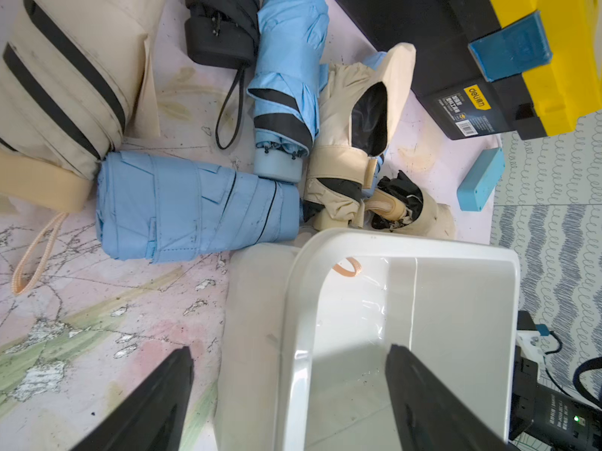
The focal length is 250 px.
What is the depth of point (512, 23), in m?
0.248
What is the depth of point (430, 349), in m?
0.320
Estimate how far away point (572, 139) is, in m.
0.568
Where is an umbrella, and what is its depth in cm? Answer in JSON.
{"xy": [178, 209], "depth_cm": 17.7}
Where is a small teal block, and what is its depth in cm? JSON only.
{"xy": [479, 183], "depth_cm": 48.2}
